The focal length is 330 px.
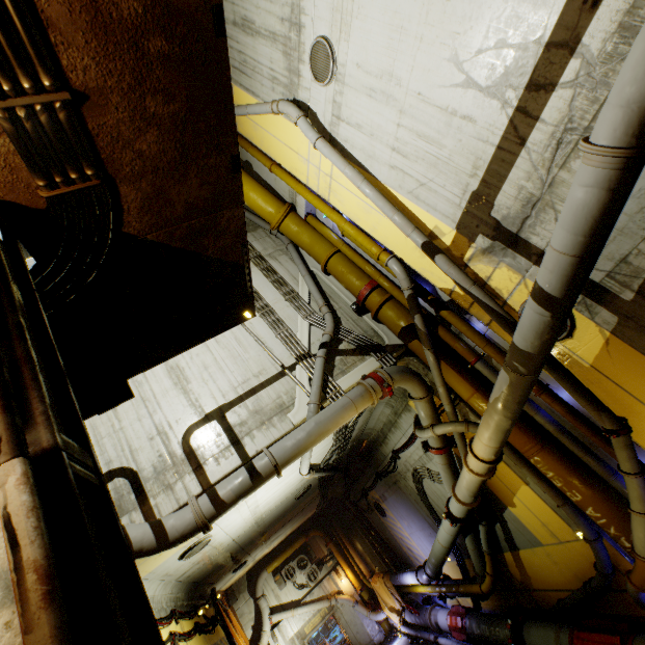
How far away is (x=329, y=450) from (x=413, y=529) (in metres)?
6.52

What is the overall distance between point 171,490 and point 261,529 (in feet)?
27.0

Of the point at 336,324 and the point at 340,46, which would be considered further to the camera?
the point at 336,324

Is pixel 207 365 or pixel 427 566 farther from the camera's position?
pixel 427 566

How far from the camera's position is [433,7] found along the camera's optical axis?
4.75m

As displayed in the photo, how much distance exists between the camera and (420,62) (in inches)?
207

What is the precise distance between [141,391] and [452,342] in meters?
7.10

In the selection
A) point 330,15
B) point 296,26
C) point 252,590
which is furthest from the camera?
point 252,590

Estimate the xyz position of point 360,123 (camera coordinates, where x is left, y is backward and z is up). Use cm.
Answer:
(-78, -672, 405)

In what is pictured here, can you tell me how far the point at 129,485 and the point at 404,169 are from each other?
8.01m

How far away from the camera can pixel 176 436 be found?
6953mm

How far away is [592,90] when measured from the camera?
152 inches

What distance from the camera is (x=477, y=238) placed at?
5834 millimetres

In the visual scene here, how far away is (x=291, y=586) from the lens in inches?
779

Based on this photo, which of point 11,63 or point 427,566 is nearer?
point 11,63

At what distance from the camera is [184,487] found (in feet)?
20.9

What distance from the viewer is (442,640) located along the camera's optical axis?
1238cm

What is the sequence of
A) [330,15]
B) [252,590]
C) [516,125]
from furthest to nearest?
1. [252,590]
2. [330,15]
3. [516,125]

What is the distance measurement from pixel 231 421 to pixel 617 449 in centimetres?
685

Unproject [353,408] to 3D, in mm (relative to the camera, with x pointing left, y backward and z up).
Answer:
(-663, -7112, -1838)

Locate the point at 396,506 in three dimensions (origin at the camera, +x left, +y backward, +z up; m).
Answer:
(-3.21, -14.56, -8.00)

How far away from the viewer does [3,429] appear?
4.20 ft

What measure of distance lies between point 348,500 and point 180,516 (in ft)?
49.7
